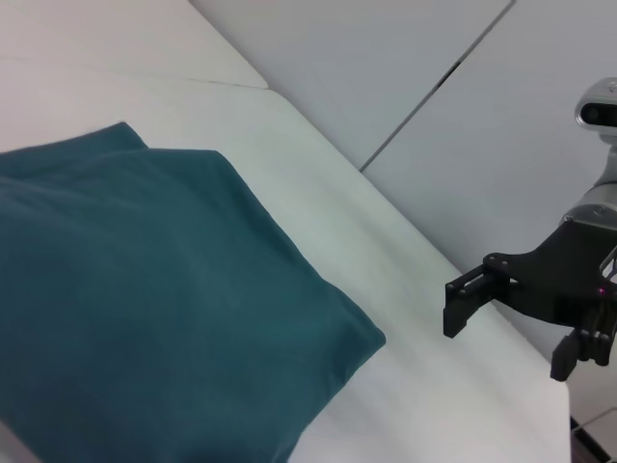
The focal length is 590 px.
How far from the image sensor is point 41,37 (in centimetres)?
50.9

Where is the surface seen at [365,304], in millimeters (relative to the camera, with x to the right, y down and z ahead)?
(60, 64, 548)

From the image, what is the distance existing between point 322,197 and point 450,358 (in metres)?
0.23

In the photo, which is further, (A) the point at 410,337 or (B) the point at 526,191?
(B) the point at 526,191

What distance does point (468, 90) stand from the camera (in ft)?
2.56

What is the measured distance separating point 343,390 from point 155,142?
26.1 cm

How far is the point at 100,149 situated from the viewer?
441mm

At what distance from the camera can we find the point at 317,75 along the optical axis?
858mm

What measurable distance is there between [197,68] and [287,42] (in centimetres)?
20.1

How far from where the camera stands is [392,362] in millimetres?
503

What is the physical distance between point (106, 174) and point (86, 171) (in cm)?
1.4

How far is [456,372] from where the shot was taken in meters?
0.57

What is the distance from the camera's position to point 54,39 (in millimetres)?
523

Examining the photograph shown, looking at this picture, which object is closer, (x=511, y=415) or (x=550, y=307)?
(x=550, y=307)

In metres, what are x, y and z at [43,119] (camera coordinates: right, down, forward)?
(-0.184, -0.083, 0.422)

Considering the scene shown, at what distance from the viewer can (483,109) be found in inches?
30.62

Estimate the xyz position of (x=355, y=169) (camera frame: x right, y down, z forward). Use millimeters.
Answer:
(77, -96, 849)

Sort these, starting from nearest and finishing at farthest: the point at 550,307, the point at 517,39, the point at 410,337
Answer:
the point at 550,307 → the point at 410,337 → the point at 517,39

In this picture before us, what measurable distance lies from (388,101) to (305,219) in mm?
307

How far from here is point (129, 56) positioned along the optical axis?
0.60 meters

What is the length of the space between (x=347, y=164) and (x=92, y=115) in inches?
17.45

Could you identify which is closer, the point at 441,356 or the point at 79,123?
the point at 79,123

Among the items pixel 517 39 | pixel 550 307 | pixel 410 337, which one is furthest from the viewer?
pixel 517 39
